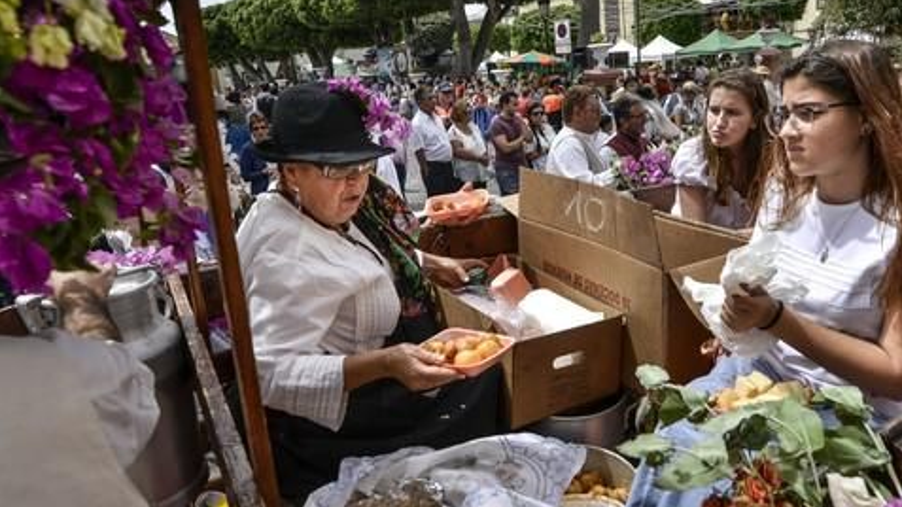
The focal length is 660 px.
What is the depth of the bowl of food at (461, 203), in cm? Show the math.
Endpoints: (425, 219), (491, 197)
True size: about 36.9 cm
Size in pixels = sqrt((491 - 425)^2 + (219 - 197)^2) = 70 px
Distance = focal length * true size / size in pixels = 660 * 36.9 / 70 = 347.9 cm
